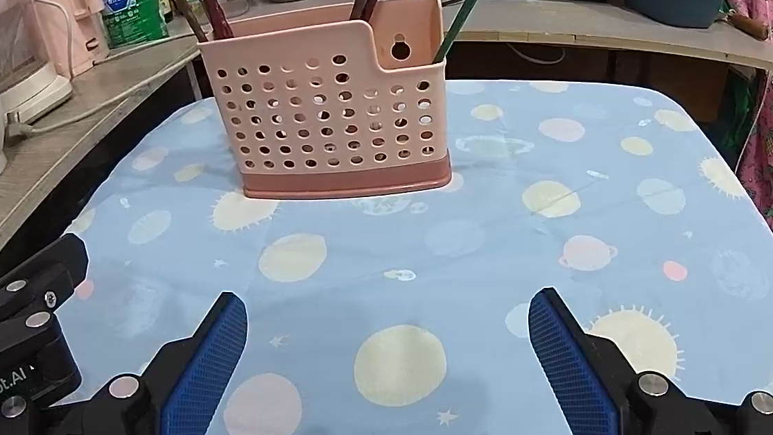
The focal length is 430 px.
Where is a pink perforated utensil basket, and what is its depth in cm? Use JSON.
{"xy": [329, 103], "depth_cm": 31.3}
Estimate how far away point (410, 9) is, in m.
0.325
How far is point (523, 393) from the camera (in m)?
0.206
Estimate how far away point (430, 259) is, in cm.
29.4
